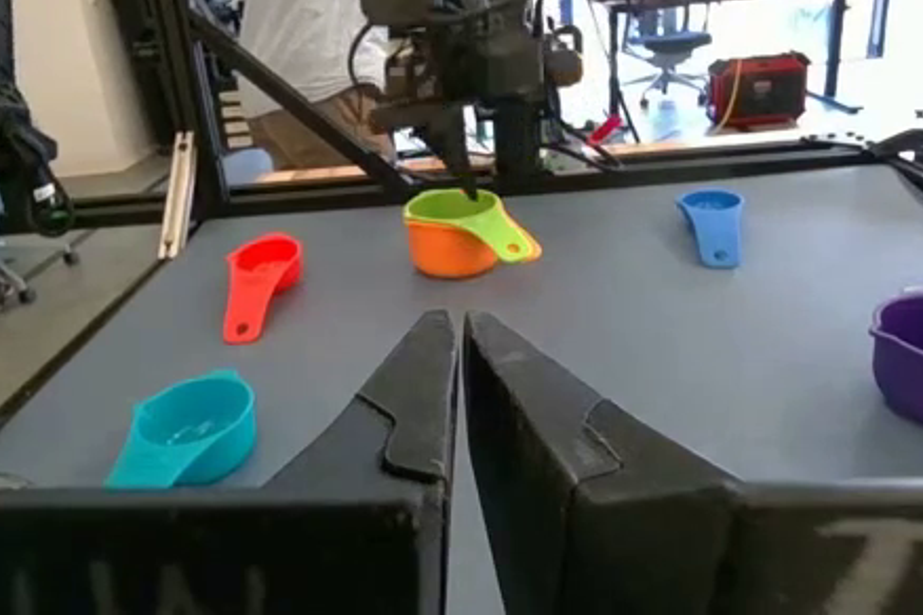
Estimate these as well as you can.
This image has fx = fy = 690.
Prompt: Which horizontal and vertical shift centers the end effector on the blue measuring cup near (x=190, y=405)?
A: left by 143 mm and up by 182 mm B: right by 143 mm and up by 182 mm C: right by 143 mm and down by 182 mm D: left by 143 mm and down by 182 mm
Response: D: left by 143 mm and down by 182 mm

Prompt: Find the distance between the blue measuring cup near (x=190, y=405) and the camera.
A: 826 mm B: 1668 mm C: 409 mm
Response: C: 409 mm

